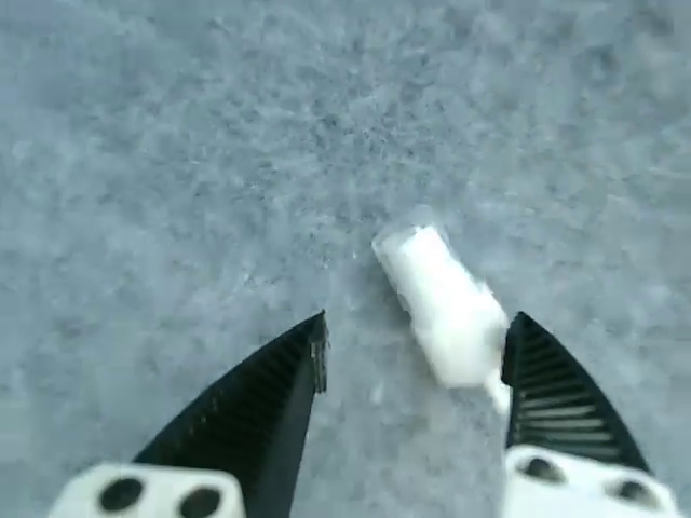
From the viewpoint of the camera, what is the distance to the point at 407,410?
14.7 centimetres

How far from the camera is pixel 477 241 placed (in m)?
0.132

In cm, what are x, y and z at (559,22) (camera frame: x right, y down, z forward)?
(5.2, -5.7, 11.8)

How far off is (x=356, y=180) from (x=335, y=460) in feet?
0.285

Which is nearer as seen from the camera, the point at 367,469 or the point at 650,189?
the point at 650,189

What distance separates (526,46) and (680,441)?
0.127 metres

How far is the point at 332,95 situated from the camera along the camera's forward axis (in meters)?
0.123

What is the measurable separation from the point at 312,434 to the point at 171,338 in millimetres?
51

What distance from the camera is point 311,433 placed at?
14.9 centimetres

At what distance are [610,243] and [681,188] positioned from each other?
22 mm

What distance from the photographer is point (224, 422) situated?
92 millimetres

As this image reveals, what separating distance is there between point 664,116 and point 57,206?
15.9 centimetres

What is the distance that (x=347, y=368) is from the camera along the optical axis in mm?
143

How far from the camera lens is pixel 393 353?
14.1cm

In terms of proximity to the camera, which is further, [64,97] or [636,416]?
[636,416]

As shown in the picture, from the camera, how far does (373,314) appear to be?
13.8 centimetres

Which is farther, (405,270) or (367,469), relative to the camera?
(367,469)

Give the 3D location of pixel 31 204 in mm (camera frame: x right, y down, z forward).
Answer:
(-84, -15, 130)

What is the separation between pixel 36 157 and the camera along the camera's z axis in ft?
0.417

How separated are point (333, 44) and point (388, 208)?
43 millimetres

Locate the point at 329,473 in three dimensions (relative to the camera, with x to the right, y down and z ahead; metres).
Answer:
(-0.005, 0.067, 0.153)
